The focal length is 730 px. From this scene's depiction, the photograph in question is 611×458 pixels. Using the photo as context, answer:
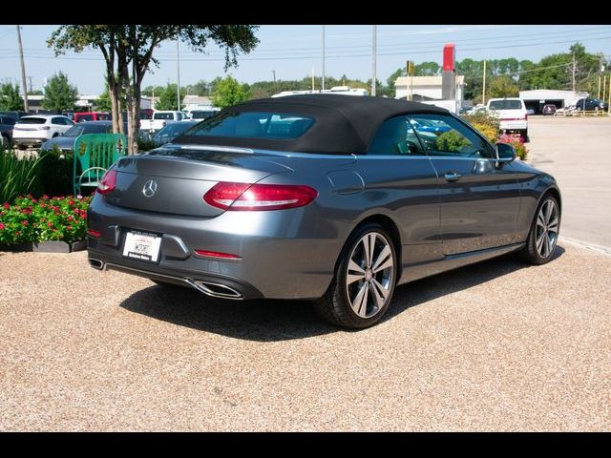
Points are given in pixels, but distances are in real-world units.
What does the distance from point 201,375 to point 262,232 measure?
871 millimetres

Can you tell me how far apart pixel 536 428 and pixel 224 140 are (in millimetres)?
2795

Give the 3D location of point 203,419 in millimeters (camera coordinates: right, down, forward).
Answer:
(-481, 901, 3467)

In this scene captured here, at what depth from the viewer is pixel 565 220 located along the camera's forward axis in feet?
33.4

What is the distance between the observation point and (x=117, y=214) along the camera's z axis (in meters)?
4.71

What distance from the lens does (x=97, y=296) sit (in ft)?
18.3

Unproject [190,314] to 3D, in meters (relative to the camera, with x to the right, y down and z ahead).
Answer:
(-0.81, 0.60, 5.16)

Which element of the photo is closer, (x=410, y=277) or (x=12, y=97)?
(x=410, y=277)

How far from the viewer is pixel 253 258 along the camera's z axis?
4.23 meters

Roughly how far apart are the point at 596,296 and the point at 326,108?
2.73m

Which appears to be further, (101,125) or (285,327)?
(101,125)

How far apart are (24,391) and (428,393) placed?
2.08m

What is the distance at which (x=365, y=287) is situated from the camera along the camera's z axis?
488cm

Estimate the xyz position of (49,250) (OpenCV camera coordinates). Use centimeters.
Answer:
(-252, 21, 721)

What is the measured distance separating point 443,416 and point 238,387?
42.1 inches

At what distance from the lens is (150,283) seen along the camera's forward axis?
5945mm

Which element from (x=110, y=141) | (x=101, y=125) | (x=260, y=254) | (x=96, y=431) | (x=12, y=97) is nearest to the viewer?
(x=96, y=431)

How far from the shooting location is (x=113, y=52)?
12891 mm

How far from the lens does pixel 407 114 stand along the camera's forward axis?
5578mm

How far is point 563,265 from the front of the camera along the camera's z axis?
719 centimetres

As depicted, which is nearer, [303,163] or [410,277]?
[303,163]

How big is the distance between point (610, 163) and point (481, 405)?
1897 cm

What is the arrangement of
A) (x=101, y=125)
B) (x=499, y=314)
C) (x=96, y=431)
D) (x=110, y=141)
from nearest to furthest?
(x=96, y=431) → (x=499, y=314) → (x=110, y=141) → (x=101, y=125)
